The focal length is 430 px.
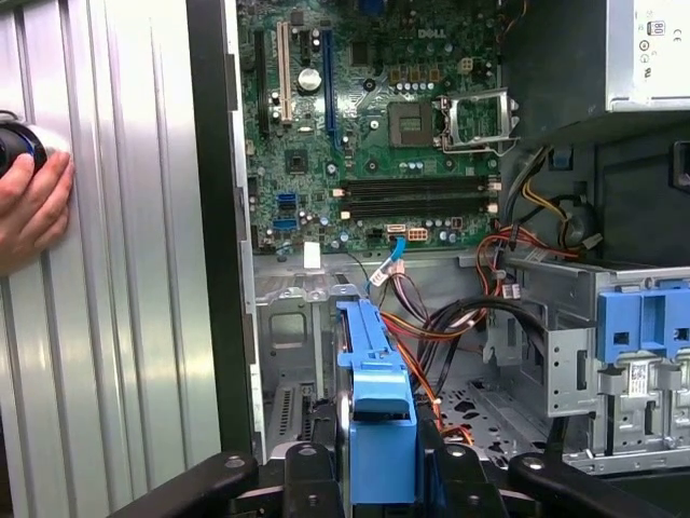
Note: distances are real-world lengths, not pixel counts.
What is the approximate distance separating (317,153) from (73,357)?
31.9cm

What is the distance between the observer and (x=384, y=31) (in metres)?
0.40

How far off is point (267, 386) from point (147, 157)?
0.848 feet

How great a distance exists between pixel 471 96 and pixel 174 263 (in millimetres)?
334

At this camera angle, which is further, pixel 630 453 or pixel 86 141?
pixel 86 141

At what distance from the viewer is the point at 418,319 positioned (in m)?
0.41

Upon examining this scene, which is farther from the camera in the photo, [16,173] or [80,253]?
[80,253]

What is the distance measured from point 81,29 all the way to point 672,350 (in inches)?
22.00

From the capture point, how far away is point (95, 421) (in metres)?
0.43

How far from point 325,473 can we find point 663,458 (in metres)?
0.32

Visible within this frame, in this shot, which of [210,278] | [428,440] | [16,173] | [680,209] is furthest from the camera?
[16,173]

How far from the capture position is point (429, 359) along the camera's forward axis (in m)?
0.39

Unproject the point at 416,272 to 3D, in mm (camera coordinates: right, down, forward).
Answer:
(74, 8, 439)

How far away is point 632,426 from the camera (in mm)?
302

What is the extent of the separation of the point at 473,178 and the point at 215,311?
0.930ft

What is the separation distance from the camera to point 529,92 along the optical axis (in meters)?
0.37

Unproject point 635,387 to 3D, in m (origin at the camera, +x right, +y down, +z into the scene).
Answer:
(0.204, 0.087, 0.296)

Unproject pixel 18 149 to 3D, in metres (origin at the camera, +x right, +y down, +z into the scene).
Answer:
(-0.285, -0.100, 0.369)

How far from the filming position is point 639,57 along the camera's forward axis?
0.28m

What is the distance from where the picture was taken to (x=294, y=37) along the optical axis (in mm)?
391

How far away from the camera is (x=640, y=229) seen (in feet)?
1.25

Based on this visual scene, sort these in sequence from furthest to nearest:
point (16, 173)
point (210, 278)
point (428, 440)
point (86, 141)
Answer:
point (86, 141) > point (16, 173) > point (210, 278) > point (428, 440)

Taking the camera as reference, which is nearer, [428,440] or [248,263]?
[428,440]
